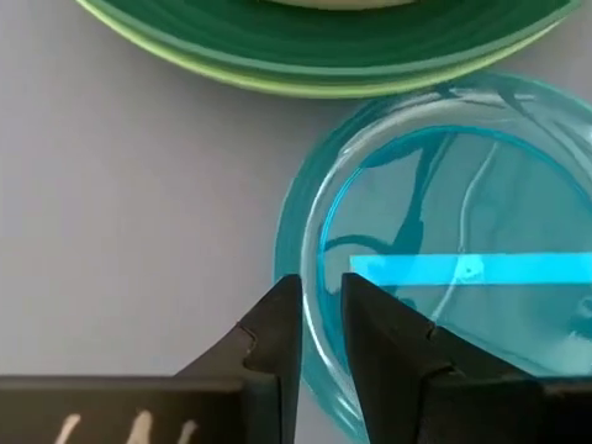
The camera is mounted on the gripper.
Input: What is the distance between the camera and the spot at (147,54) in meters? A rough figure will do. Just the number.
Output: 0.17
Input: what is distance of the spot at (25,286) to the camera
Report lengths in meters. A rough figure will do. Just the number.
Output: 0.15
Input: depth from camera for the spot at (95,281)
Report lengths in meters. A rough figure will do. Just the number.
Output: 0.15
Input: The spot at (382,400) or the spot at (344,68): which one is nearer the camera?
Output: spot at (382,400)
Input: Which is at a greater distance from the camera, the spot at (480,43) or the spot at (397,207)?
Output: spot at (397,207)
Input: I'm wondering how far the spot at (147,54) is from the spot at (25,286). Report lengths in meters. A rough figure will do. Just the number.
Output: 0.11
